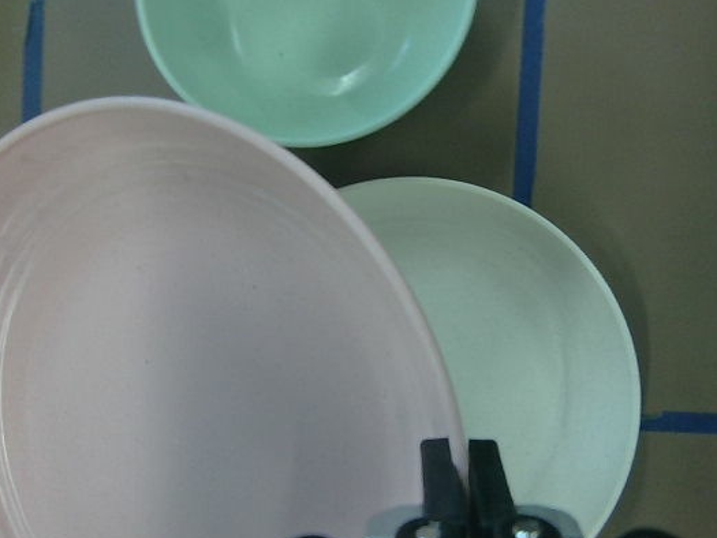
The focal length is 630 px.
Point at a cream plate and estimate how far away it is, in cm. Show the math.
Pixel: (525, 317)
Endpoints: (444, 181), (613, 505)
Size in pixels = sqrt((613 - 444)**2 + (505 - 181)**2) = 365 px
True size ~ 15.8 cm
Distance from the camera = focal length * true size / size in pixels = 630 * 15.8 / 365 = 27.3 cm
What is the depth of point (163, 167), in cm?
17.8
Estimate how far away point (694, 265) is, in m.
0.296
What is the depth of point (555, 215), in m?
0.299
